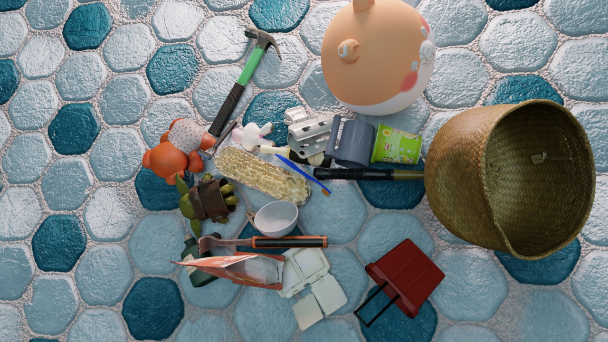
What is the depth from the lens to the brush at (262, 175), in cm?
110.8
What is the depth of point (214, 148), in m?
1.138
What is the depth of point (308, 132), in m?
1.033
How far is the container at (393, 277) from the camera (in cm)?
95.6
